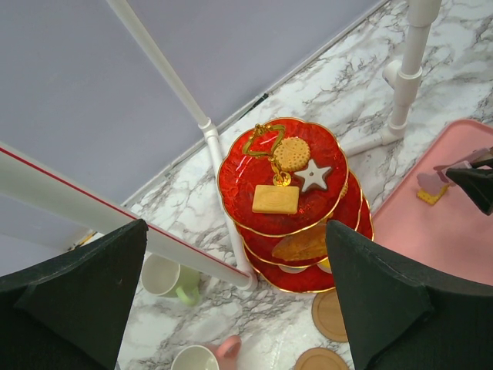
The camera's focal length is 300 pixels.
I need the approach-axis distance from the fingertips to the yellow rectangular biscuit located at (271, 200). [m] Around 0.147 m forward.
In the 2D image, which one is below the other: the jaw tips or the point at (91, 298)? The point at (91, 298) appears below the jaw tips in the 2D image.
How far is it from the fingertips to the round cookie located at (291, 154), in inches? Around 10.0 in to the round cookie located at (291, 154).
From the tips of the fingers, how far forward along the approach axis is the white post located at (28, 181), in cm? Approx. 2.8 cm.
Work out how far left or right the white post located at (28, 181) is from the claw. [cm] Approximately 11.5 cm left.
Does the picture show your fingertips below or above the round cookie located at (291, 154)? In the picture, the fingertips are below the round cookie located at (291, 154).
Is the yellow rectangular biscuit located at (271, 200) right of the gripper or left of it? From what I can see, right.
